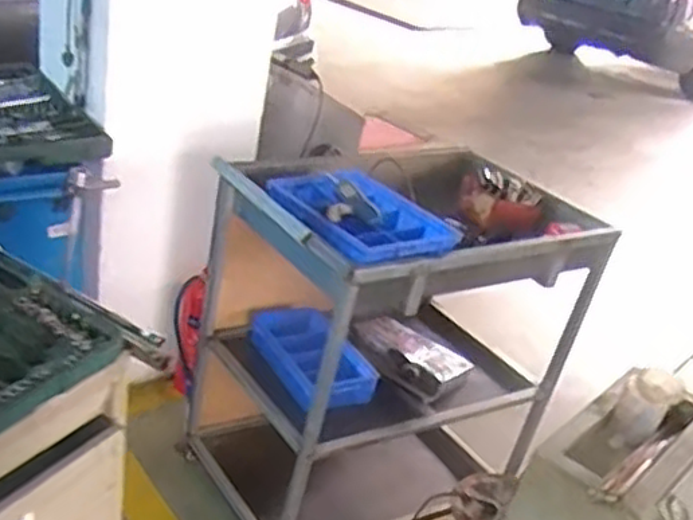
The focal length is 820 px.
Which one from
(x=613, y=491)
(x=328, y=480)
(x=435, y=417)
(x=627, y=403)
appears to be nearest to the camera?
(x=613, y=491)

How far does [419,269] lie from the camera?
1812mm

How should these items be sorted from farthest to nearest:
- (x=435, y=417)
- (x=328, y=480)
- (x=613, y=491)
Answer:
(x=328, y=480) → (x=435, y=417) → (x=613, y=491)

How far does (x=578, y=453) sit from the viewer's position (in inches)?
56.64

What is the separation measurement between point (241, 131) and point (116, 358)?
1.52 m

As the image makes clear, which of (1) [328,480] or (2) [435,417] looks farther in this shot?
(1) [328,480]

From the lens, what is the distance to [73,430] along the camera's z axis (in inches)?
51.22

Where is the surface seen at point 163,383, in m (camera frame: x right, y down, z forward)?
(-0.641, 0.432, 2.783)

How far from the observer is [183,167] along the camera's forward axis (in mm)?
2703

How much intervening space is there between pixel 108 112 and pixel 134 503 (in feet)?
3.90

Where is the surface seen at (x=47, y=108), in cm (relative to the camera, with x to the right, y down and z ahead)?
(-92.1, -47.2, 245.0)

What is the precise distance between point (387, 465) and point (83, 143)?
1.31 metres

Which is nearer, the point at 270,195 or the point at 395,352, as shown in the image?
the point at 270,195

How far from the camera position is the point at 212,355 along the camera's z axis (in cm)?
243.3

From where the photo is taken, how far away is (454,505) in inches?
92.32

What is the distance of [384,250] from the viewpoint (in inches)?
69.17

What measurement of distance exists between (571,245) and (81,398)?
4.351ft

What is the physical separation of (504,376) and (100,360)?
1.42 meters

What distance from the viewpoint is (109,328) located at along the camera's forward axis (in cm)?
134.3

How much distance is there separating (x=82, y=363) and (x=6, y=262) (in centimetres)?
30.4

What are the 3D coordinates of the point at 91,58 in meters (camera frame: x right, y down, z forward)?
(-0.742, -0.590, 2.345)

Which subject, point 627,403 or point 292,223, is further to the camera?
point 292,223

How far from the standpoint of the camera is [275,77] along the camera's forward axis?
276.6cm
